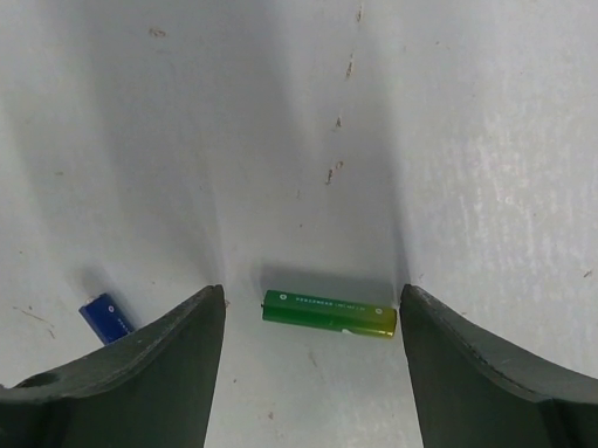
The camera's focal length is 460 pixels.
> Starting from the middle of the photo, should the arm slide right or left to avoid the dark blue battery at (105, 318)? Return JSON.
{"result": "right"}
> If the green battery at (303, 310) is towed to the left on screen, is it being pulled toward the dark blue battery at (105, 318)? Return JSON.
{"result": "yes"}
